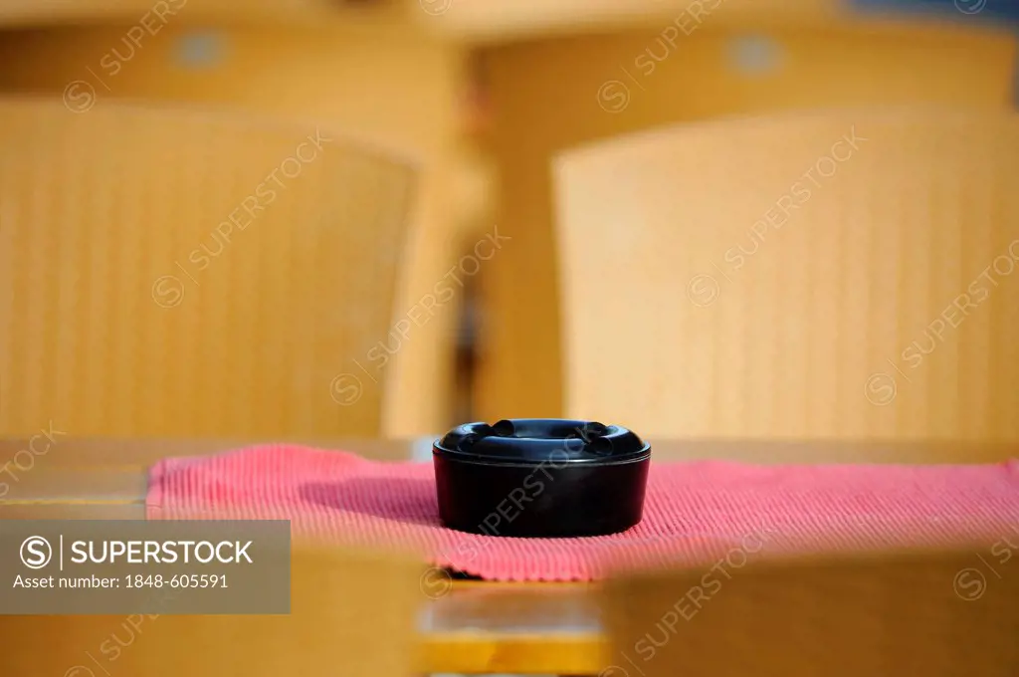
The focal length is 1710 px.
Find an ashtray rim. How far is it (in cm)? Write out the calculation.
Location: (542, 441)
Edges: (432, 443), (650, 448)
Apparent size = sqrt((650 - 432)**2 + (448 - 443)**2) = 218 px
Real size ~ 10.6 cm
Distance = focal length * real size / apparent size = 1710 * 10.6 / 218 = 83.1 cm
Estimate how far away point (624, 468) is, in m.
0.833
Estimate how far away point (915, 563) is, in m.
0.536
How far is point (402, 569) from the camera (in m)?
0.561
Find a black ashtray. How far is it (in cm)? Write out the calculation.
Location: (540, 478)
Edges: (436, 478), (646, 478)
Apparent size = 646 - 436 = 210 px
Real size ~ 10.1 cm
Distance = focal length * real size / apparent size = 1710 * 10.1 / 210 = 82.2 cm
